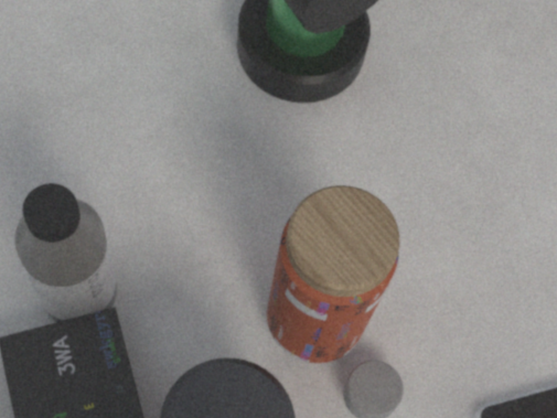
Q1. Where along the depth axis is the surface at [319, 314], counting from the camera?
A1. 583 millimeters

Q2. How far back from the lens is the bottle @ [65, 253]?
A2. 579 millimeters

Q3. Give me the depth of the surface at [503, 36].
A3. 793 millimeters

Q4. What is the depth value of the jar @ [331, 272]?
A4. 547 millimeters

